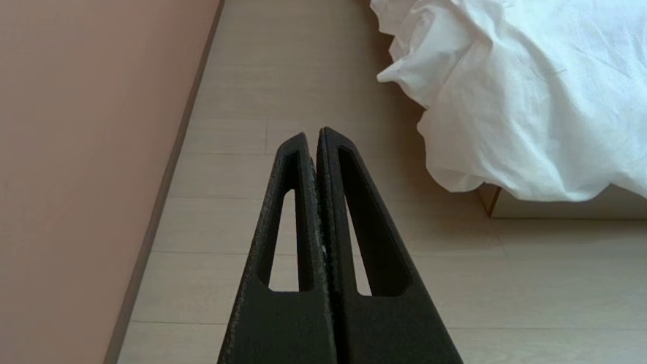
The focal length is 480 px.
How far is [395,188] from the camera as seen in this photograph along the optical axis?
1.370 m

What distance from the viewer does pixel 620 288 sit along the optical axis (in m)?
1.155

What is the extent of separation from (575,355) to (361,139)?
810 mm

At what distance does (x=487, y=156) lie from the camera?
0.937 meters

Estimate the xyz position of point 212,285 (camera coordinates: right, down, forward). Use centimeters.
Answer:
(-25.4, 23.5, 107.0)

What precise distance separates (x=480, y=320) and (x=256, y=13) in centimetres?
180.4

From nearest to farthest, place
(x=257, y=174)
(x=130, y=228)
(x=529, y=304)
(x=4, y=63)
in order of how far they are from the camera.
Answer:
(x=4, y=63) → (x=130, y=228) → (x=529, y=304) → (x=257, y=174)

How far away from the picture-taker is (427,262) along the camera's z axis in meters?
1.170

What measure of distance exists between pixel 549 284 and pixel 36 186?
1071mm

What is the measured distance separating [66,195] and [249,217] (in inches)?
23.46

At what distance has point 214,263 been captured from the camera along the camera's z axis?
1.118m

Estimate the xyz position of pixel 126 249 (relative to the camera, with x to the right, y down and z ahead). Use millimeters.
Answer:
(-415, 143, 972)

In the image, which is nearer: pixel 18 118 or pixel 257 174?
pixel 18 118

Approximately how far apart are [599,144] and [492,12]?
314mm

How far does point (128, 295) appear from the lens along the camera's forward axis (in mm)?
979

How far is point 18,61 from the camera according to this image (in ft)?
1.776

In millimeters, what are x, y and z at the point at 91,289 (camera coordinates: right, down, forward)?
(-401, 187, 788)

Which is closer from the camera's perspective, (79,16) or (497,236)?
(79,16)

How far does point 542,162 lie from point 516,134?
0.086 m

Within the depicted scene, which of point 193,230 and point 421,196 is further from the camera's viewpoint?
point 421,196

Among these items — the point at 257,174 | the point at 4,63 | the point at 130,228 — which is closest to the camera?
the point at 4,63

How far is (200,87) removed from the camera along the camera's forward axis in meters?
1.740

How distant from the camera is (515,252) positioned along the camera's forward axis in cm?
121.6
